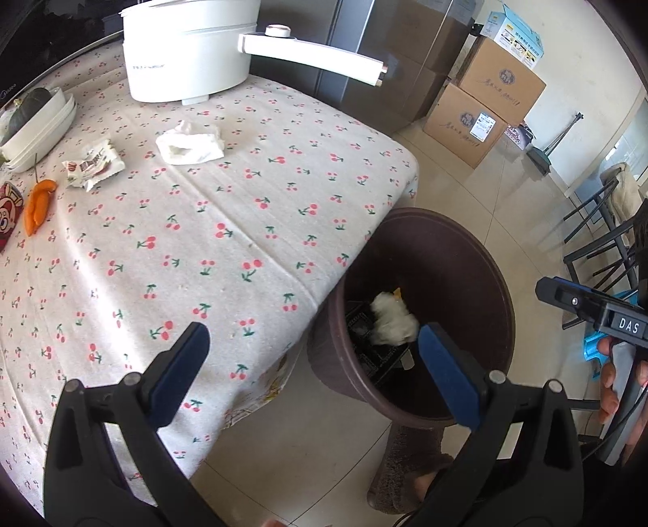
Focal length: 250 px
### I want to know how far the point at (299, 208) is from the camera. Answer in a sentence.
The point at (299, 208) sits about 21.6 centimeters away.

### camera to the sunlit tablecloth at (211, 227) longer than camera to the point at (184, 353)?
Yes.

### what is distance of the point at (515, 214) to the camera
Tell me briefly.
Around 89.9 centimeters.

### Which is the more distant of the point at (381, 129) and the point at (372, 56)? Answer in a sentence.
It would be the point at (381, 129).

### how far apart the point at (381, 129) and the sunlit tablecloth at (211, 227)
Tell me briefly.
Just about 72.4 centimeters.

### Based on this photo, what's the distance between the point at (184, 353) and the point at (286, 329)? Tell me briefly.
Roughly 9.0 centimeters.

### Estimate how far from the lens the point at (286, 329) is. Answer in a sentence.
I'd say 16.2 centimeters.

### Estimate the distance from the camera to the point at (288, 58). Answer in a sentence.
The depth is 26.6 centimeters.

